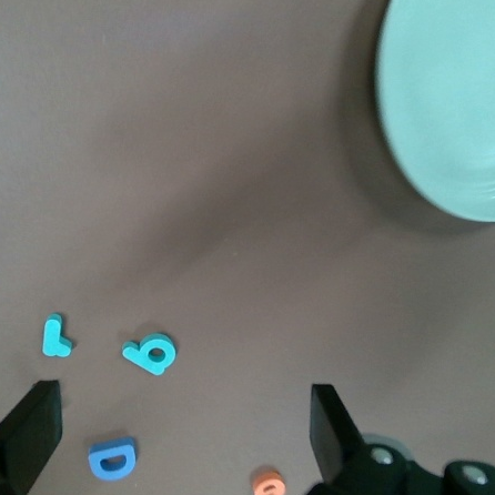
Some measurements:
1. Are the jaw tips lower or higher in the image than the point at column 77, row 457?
Higher
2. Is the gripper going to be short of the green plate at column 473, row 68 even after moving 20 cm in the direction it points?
No
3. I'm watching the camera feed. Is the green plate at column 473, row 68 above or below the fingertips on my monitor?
Above
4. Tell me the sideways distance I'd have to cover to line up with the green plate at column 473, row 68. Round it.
17 cm right
